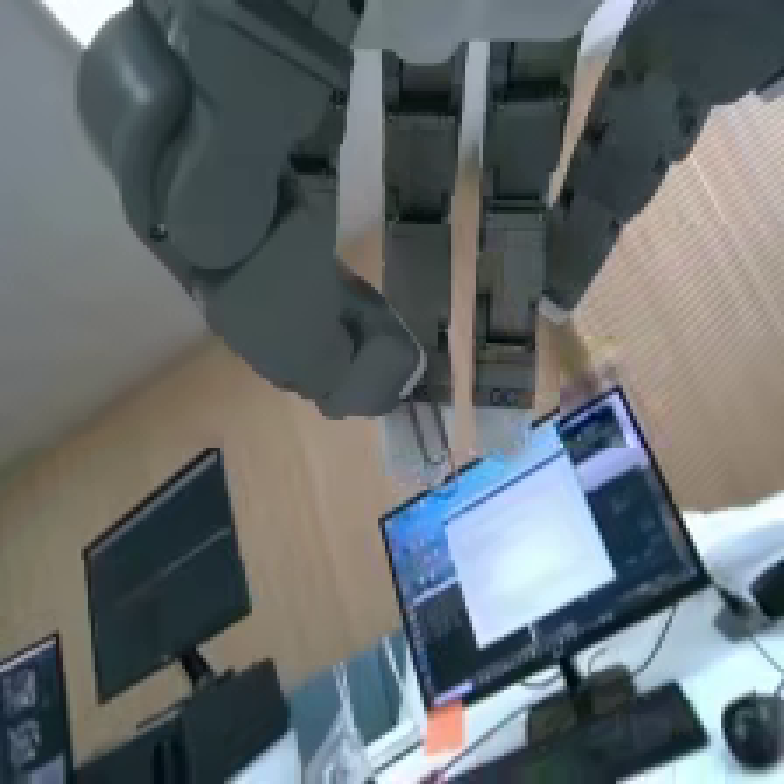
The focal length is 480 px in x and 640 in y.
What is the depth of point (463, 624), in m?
0.941
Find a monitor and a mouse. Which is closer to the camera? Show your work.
Monitor: at (502, 572), depth: about 93.5 cm
Mouse: at (754, 726), depth: about 54.4 cm
Depths: 54.4 < 93.5
Closer: mouse
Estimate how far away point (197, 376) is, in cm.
321.0
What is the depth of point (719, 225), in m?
2.468
